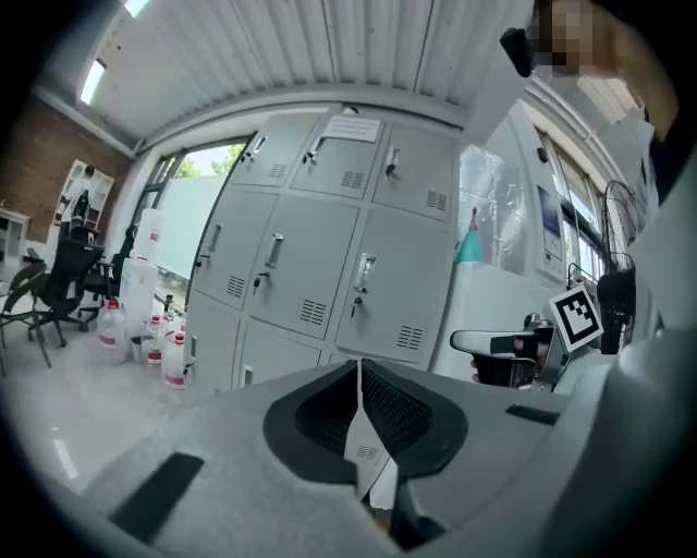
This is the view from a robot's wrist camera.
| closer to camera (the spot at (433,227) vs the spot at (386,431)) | spot at (386,431) |
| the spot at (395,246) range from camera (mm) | 473 |
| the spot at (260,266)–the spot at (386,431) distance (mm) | 540 |
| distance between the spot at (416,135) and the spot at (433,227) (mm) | 421 |
